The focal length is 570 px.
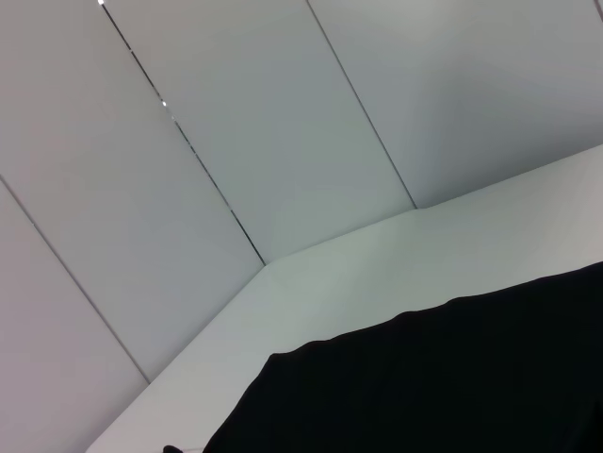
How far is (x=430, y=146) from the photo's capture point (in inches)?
38.55

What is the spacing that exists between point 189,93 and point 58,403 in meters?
0.595

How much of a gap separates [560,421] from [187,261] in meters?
0.815

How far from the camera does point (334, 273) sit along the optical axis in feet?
3.221

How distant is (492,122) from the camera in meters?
0.918

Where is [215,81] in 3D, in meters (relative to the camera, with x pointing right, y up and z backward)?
(-0.172, 0.276, -1.076)

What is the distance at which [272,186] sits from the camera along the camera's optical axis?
114.9cm

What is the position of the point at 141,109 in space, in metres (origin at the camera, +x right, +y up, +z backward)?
(-0.317, 0.228, -1.101)

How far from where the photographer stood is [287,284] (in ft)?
3.474

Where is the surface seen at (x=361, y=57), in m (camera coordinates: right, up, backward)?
(0.090, 0.284, -0.947)

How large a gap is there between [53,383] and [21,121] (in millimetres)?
421

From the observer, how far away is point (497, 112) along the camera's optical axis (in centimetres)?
90.8

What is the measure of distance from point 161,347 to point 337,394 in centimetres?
51.6

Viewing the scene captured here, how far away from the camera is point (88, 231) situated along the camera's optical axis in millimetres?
978

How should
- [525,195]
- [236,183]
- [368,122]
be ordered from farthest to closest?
1. [236,183]
2. [368,122]
3. [525,195]

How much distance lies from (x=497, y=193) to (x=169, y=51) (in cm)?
64.9

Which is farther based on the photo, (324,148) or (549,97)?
(324,148)

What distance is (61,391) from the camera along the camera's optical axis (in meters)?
0.894

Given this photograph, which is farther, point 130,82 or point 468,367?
point 130,82

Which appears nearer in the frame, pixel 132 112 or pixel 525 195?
pixel 525 195

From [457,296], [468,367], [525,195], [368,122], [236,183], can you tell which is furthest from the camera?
[236,183]

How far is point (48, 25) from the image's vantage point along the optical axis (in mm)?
994

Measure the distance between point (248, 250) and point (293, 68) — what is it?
1.358 ft
